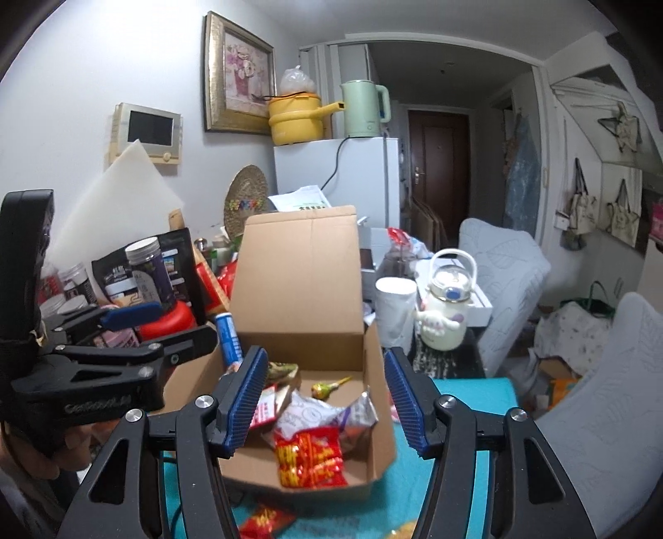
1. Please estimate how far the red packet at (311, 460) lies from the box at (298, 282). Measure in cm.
Around 27.8 centimetres
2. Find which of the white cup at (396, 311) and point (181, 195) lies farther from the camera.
Point (181, 195)
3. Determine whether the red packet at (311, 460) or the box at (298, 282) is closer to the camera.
The red packet
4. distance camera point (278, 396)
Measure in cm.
Around 33.0 centimetres
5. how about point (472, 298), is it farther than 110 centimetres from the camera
Nope
